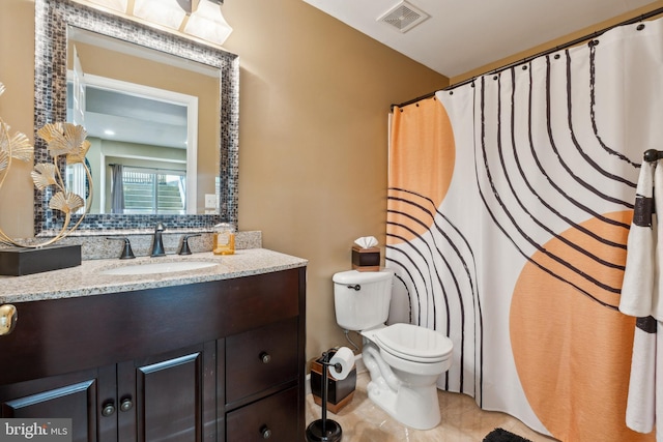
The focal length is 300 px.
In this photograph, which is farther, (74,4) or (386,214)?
(386,214)

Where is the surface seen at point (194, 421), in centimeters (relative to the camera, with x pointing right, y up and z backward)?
(-45, -67, -99)

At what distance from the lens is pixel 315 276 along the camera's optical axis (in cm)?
194

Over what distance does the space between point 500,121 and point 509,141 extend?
0.13m

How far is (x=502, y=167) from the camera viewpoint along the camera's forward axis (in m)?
1.74

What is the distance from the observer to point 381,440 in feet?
5.04

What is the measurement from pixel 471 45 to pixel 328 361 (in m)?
2.40

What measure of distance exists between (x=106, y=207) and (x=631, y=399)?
2.34 metres

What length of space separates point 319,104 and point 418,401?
1.86 meters

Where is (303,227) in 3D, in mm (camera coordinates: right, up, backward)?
(-178, -39, -1863)

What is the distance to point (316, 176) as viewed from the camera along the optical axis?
6.29ft

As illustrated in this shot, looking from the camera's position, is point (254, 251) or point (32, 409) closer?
point (32, 409)

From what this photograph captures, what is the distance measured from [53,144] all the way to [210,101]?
0.68 m

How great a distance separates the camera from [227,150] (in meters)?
1.55

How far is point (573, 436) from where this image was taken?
1.49 m

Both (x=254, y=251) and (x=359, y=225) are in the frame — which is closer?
(x=254, y=251)

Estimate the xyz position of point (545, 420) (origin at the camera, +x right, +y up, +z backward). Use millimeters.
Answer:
(1139, -1065, -1584)

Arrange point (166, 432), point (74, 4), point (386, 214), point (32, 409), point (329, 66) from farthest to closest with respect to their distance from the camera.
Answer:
point (386, 214), point (329, 66), point (74, 4), point (166, 432), point (32, 409)

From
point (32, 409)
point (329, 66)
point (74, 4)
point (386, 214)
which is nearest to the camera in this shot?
point (32, 409)

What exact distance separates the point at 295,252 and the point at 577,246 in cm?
149

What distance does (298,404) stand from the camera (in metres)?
1.25

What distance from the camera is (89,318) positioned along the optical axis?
81cm

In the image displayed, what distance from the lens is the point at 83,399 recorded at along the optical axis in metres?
0.81
